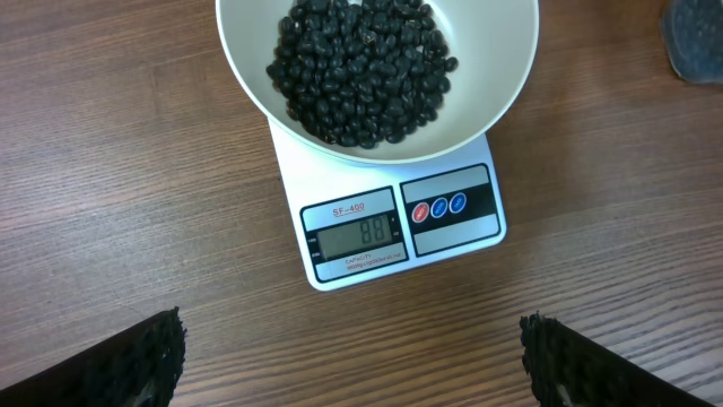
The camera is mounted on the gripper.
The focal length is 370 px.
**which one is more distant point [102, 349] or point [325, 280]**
Point [325, 280]

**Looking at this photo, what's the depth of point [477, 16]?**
23.7 centimeters

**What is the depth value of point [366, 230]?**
26.2 centimeters

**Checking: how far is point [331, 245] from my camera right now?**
25.9 centimeters

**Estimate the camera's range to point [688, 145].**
31.3 centimeters

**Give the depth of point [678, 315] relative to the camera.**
30.0 centimeters

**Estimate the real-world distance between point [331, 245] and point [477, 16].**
18.1 centimeters

